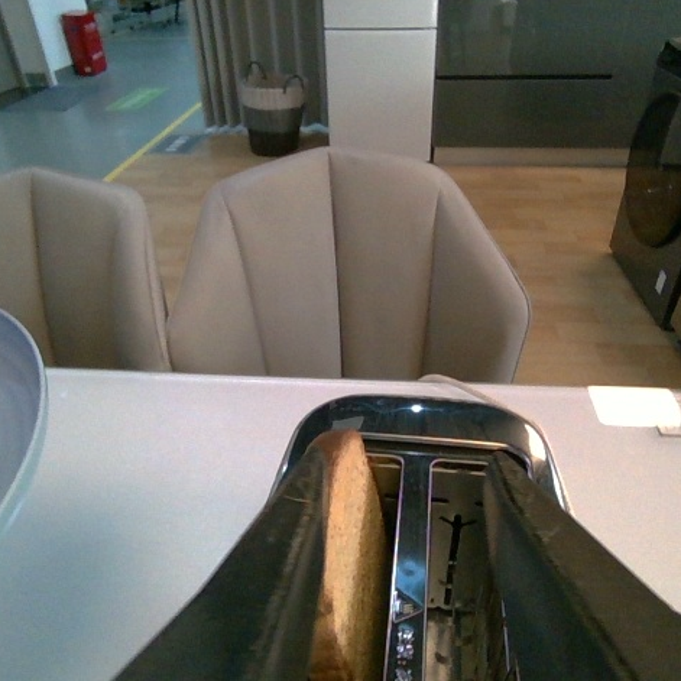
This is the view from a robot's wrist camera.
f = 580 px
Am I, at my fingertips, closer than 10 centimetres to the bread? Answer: no
